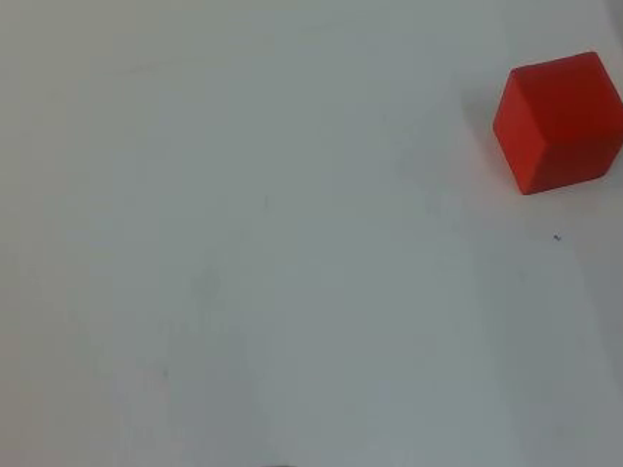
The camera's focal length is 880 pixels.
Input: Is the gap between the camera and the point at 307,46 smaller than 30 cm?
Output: No
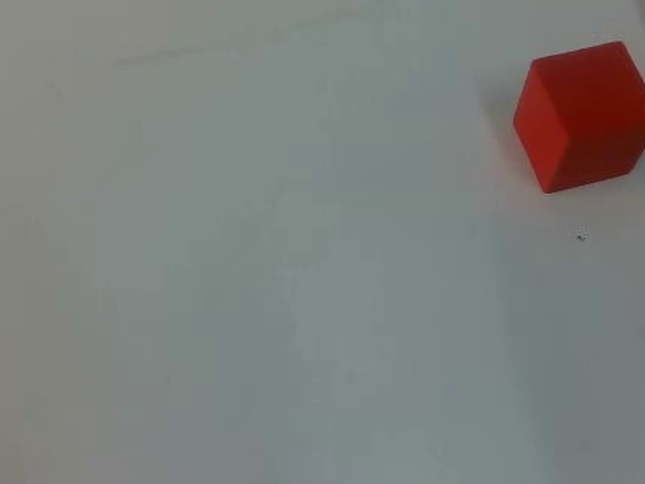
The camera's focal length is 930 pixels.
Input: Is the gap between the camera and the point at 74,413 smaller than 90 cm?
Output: Yes
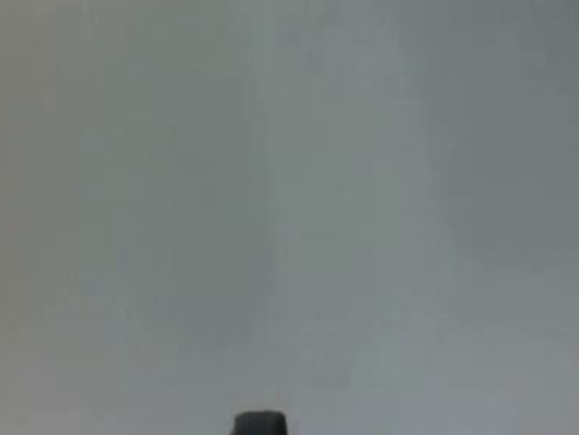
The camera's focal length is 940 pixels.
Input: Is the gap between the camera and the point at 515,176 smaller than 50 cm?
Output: Yes
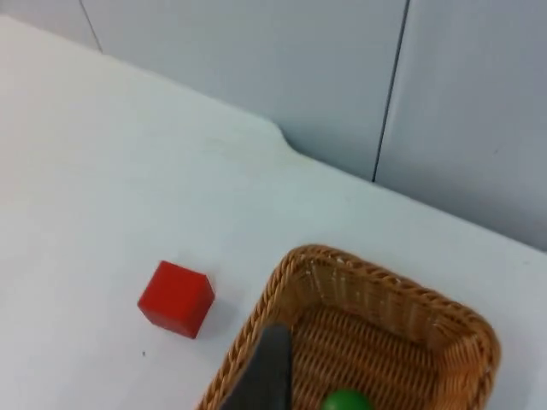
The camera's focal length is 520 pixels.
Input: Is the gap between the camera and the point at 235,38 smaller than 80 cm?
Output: Yes
